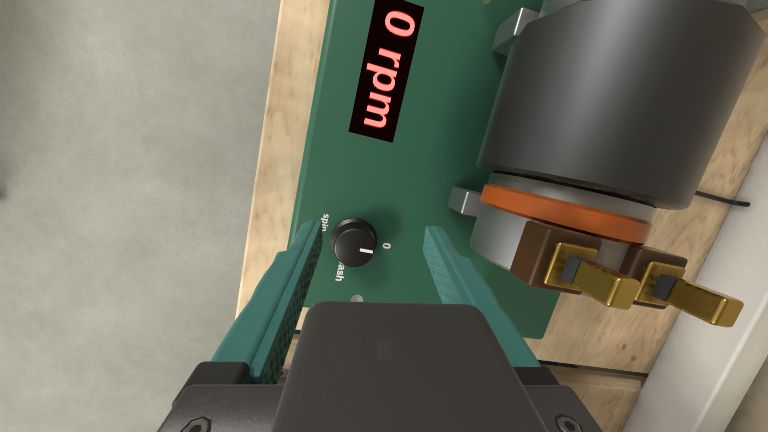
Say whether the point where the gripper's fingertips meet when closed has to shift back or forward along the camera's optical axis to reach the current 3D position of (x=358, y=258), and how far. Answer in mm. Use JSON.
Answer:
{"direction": "forward", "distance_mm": 75}

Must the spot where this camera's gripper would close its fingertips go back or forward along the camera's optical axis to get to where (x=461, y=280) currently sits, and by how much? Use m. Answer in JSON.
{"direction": "back", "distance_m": 0.054}

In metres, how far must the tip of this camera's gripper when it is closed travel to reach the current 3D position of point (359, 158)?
0.10

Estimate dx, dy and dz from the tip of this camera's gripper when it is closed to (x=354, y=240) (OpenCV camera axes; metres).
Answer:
(-0.019, 0.009, 0.071)

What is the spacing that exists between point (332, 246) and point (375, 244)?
0.131 feet

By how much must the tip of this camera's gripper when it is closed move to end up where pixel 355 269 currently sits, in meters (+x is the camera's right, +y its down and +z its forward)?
(-0.022, 0.040, 0.104)

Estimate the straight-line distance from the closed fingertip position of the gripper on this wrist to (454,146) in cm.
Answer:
13.7

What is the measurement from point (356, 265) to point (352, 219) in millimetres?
42

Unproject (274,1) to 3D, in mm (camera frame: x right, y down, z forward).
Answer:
(-397, -778, 1013)

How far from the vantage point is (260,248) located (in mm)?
306

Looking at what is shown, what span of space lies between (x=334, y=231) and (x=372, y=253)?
4.1 cm

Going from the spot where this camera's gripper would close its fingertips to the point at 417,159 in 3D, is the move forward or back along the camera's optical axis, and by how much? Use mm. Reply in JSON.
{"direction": "forward", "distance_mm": 87}

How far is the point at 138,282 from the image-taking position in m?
1.18

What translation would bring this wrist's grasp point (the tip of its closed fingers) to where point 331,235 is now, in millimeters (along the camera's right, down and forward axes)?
(-42, 6, 89)

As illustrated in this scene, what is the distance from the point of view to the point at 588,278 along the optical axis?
0.13 m

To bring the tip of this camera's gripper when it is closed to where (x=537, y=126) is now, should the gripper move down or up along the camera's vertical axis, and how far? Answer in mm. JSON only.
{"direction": "up", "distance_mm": 62}

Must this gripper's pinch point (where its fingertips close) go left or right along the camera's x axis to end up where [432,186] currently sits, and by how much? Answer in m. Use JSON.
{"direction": "right", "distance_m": 0.052}

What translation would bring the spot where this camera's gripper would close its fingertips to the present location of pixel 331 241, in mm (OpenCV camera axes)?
(-42, 11, 90)

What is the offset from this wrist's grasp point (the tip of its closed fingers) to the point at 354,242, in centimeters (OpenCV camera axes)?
(-1.9, 1.0, 7.1)

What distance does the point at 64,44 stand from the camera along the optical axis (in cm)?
96.4
